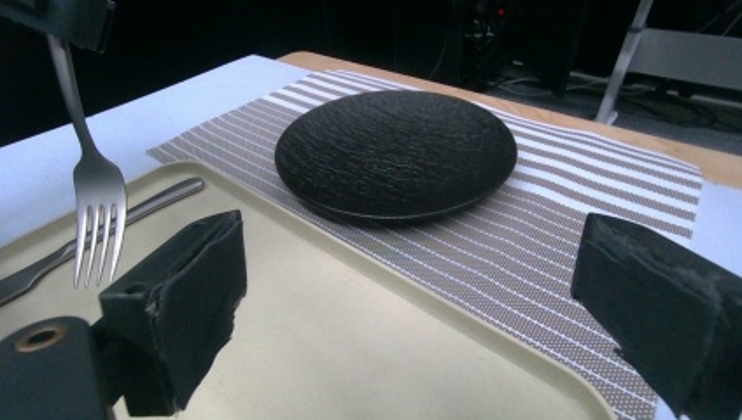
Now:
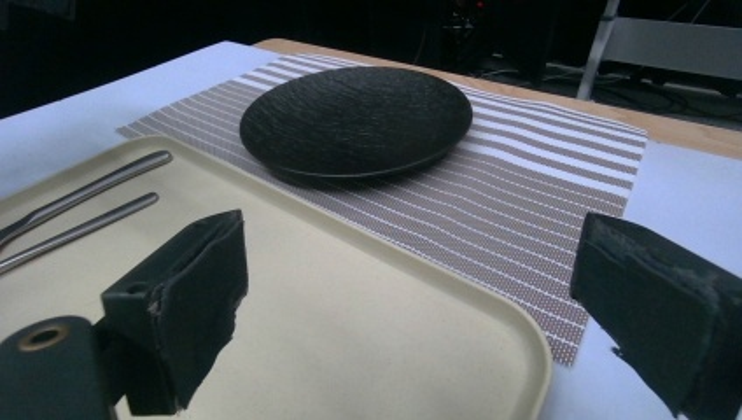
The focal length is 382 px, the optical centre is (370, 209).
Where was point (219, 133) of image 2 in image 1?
[254, 160]
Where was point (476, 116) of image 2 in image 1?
[518, 148]
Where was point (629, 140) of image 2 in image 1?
[683, 180]
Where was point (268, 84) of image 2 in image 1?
[299, 105]
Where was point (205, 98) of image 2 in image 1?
[236, 119]
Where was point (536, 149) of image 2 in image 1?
[583, 187]
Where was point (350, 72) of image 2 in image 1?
[385, 96]
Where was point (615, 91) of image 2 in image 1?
[639, 103]
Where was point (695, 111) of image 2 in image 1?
[724, 125]
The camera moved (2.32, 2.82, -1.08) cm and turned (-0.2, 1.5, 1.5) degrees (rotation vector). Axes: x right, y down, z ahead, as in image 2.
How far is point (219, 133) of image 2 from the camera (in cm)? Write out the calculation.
Same point in image 1: (254, 160)
Lens distortion: small
Corrected for the turn = (254, 160) rotated by (0.2, -1.5, -1.5) degrees = (242, 161)
Disparity in y = 161 - 133 = 28 px
Pixels from centre = 161 - 209 = -48 px
Depth = (focal length * move down - pixels from centre * move ahead) / disparity = (382 * 2.82 - (-48) * (-1.08)) / 28 = (1077.24 - 51.84) / 28 = 1025.4 / 28 = 36.6 cm
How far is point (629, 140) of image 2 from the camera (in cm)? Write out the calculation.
Same point in image 1: (683, 180)
Lens distortion: small
Corrected for the turn = (683, 180) rotated by (0.2, -1.5, -1.5) degrees = (666, 171)
Disparity in x = 666 - 629 = 37 px
Pixels from centre = 666 - 370 = 296 px
Depth = (focal length * move right - pixels from centre * move ahead) / disparity = (382 * 2.32 - 296 * (-1.08)) / 37 = (886.24 - (-319.68)) / 37 = 1205.92 / 37 = 32.6 cm
